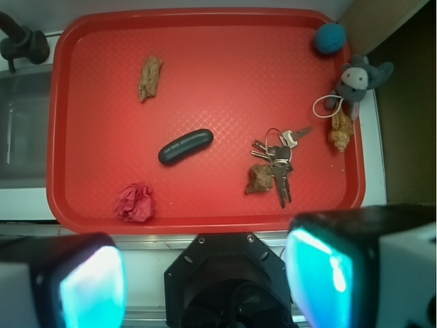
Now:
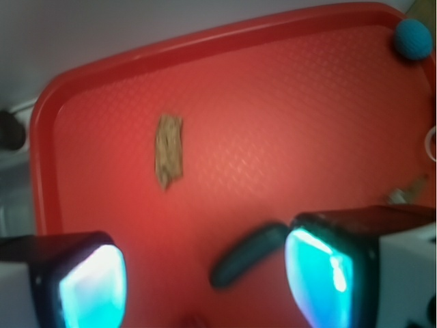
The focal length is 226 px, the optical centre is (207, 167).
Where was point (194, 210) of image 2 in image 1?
[158, 119]
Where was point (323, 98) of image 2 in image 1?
[255, 67]
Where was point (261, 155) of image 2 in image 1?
[208, 94]
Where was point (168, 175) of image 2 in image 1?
[146, 92]
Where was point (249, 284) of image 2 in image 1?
[184, 171]
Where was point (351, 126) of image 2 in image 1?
[269, 87]
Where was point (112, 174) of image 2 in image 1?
[108, 88]
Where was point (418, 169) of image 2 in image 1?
[308, 122]
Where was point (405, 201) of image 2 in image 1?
[292, 138]
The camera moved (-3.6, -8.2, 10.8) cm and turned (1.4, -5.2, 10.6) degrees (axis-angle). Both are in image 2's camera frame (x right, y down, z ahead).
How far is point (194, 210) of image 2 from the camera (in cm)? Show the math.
Same point in image 1: (158, 119)
Lens distortion: small
Corrected for the turn = (158, 119) rotated by (-1.4, 5.2, -10.6) degrees = (172, 133)
Shift in y = 133 - 210 = -77 px
Pixels from centre = 133 - 167 = -34 px
Depth = (focal length × move down - pixels from centre × move ahead) / shift = (226 × (-8.2) - (-34) × 10.8) / (-77) = (-1853.2 - (-367.2)) / (-77) = -1486 / (-77) = 19.3 cm
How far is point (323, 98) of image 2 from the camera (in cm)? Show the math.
Same point in image 1: (255, 67)
Lens distortion: small
Corrected for the turn = (255, 67) rotated by (-1.4, 5.2, -10.6) degrees = (257, 63)
Shift in x = 257 - 323 = -66 px
Pixels from centre = 257 - 207 = 50 px
Depth = (focal length × move right - pixels from centre × move ahead) / shift = (226 × (-3.6) - 50 × 10.8) / (-66) = (-813.6 - 540) / (-66) = -1353.6 / (-66) = 20.5 cm
